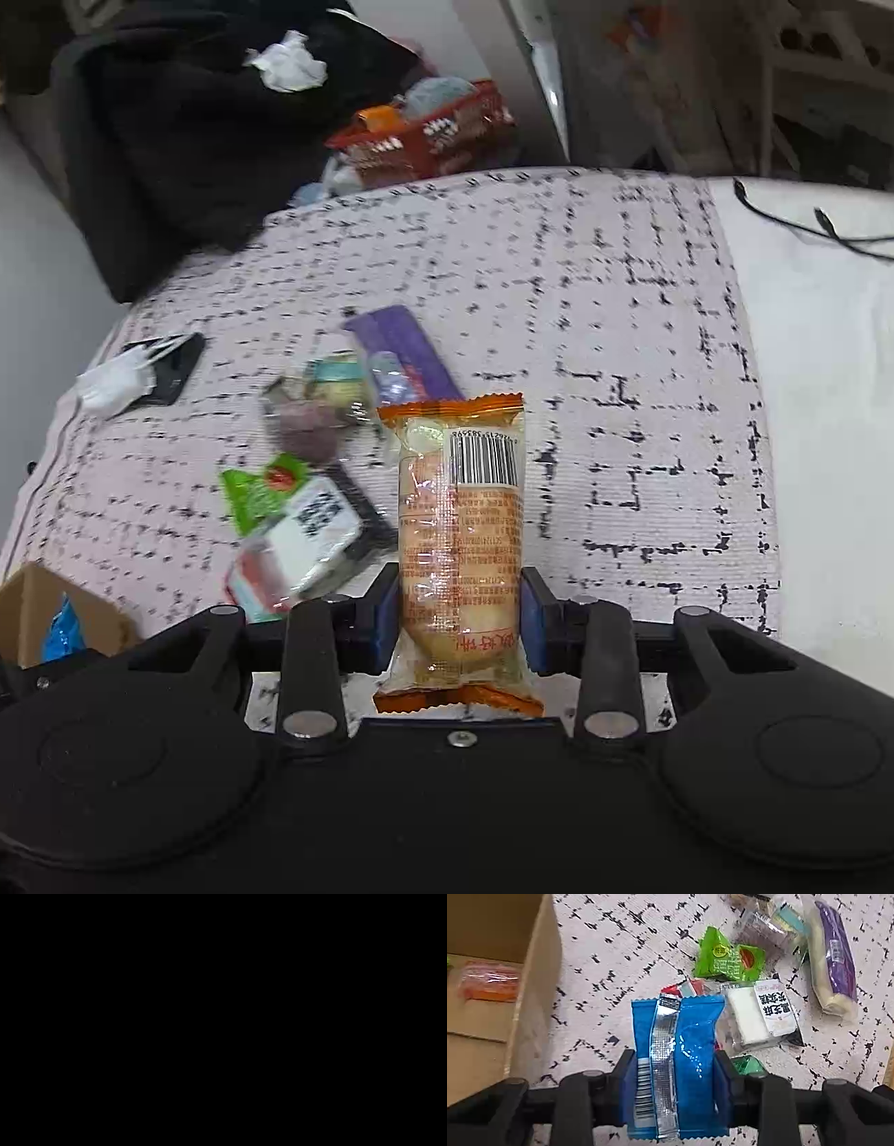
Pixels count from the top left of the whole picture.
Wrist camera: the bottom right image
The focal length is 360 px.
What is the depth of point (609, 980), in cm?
29.8
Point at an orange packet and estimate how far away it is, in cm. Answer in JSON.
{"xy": [487, 981], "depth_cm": 24.4}
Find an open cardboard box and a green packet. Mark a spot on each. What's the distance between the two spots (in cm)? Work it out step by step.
Open cardboard box: pixel (535, 959), depth ≈ 19.5 cm
Green packet: pixel (726, 957), depth ≈ 30.4 cm
Offset across the image ≈ 12.3 cm
Depth offset = 30.4 − 19.5 = 10.9 cm
Total distance = √(offset across the image² + depth offset²) = √(12.3² + 10.9²) = 16.4 cm
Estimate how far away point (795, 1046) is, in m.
0.301
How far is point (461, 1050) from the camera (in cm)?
23.3
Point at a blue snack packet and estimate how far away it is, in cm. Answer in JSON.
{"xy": [680, 1037], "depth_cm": 14.6}
